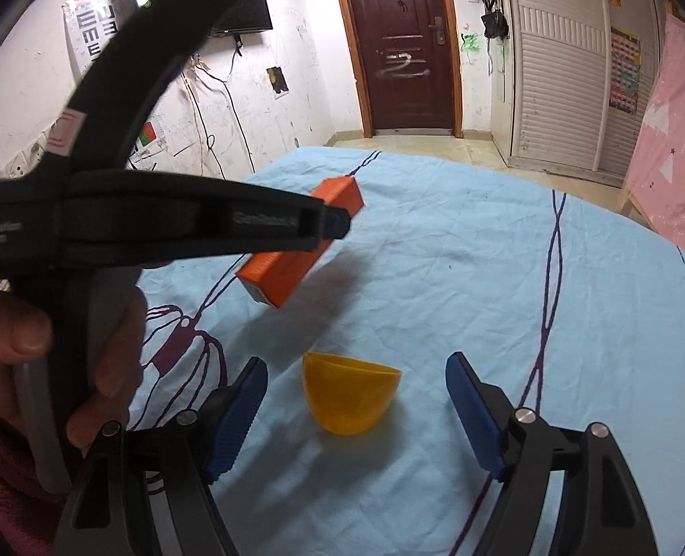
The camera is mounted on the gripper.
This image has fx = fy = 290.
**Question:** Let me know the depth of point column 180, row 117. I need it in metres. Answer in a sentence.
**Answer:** Along the camera's viewing axis, point column 180, row 117 is 0.874m out.

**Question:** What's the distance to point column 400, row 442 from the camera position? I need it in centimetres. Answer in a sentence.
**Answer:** Looking through the camera, point column 400, row 442 is about 10.8cm away.

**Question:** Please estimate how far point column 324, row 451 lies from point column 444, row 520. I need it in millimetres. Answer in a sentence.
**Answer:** The segment joining point column 324, row 451 and point column 444, row 520 has a length of 62mm.

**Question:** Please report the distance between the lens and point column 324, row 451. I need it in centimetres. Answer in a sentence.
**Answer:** The camera is separated from point column 324, row 451 by 11.0cm.

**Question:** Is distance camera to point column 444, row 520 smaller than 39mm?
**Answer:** No.

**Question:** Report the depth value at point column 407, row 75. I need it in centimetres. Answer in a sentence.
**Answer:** The camera sees point column 407, row 75 at a depth of 195.2cm.

